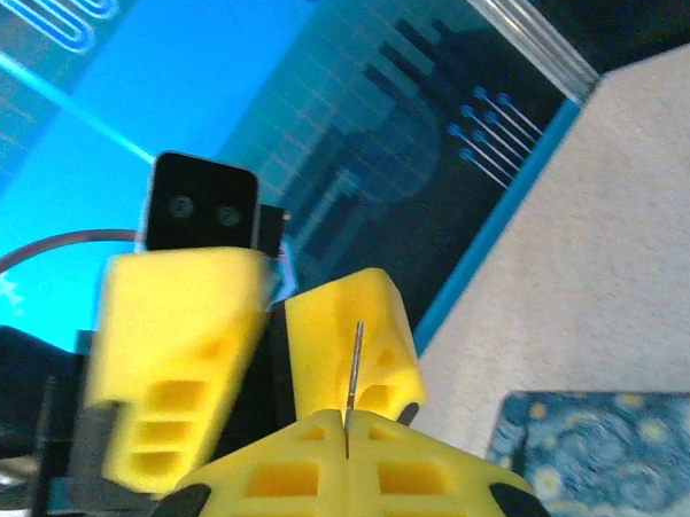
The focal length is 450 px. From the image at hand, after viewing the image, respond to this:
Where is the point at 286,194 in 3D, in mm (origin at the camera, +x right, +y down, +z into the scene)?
(-89, -97, 683)

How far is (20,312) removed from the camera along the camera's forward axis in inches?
23.77

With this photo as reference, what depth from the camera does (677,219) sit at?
431mm

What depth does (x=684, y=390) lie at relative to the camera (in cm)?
33.6

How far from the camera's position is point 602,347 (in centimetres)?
41.7

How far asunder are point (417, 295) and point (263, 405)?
61.5 cm

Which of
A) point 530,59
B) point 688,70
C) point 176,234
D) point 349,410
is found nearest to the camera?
point 349,410

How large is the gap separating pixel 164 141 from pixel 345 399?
2.006ft

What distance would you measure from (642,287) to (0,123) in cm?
77.2

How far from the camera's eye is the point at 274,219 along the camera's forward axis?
19.2 cm

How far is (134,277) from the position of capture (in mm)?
93

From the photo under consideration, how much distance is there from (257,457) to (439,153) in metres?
0.715

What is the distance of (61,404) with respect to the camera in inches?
5.12

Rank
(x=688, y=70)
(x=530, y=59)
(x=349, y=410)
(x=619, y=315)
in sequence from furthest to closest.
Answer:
(x=530, y=59) > (x=688, y=70) > (x=619, y=315) > (x=349, y=410)

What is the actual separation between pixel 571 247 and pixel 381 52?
406 mm

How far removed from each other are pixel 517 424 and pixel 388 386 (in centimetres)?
28.3

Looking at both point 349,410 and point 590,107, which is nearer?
point 349,410

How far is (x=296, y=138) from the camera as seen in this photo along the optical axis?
679 mm

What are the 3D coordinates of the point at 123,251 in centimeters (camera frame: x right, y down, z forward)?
(-31.3, -1.0, 62.9)

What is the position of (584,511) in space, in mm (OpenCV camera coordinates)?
(147, 155, 269)

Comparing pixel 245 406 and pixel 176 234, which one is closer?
pixel 245 406

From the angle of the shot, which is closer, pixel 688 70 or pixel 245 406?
pixel 245 406

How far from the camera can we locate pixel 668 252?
1.369 feet
